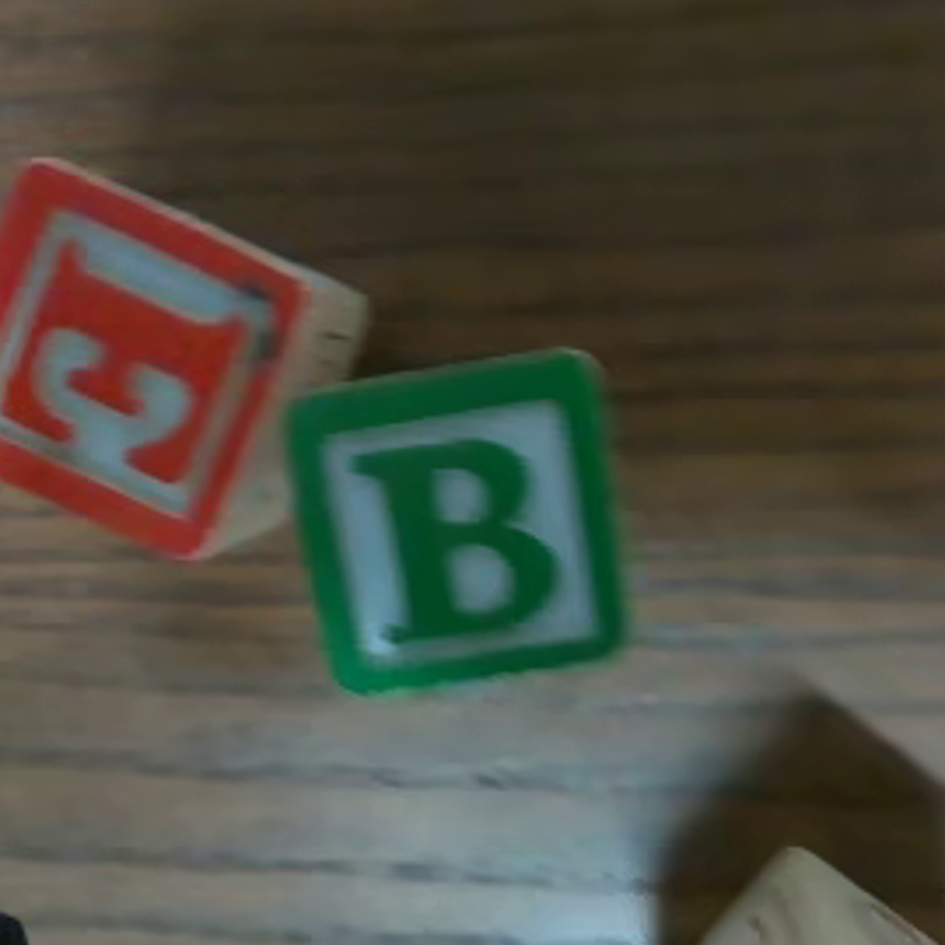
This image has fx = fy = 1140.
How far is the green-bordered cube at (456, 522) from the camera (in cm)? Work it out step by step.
Real size ~ 2.9 cm
Endpoints: (306, 546), (611, 499)
Size in pixels = sqrt((611 - 306)**2 + (546 - 499)**2) = 309 px
Depth = focal length * real size / size in pixels = 1140 * 2.9 / 309 = 10.7 cm
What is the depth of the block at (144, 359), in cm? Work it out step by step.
Real size ~ 3.0 cm
Endpoints: (78, 511), (204, 226)
Size in pixels = sqrt((204 - 78)**2 + (511 - 226)**2) = 312 px
Depth = focal length * real size / size in pixels = 1140 * 3.0 / 312 = 11.0 cm
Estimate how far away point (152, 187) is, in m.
0.134
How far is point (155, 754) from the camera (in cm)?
14.5
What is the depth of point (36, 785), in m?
0.146
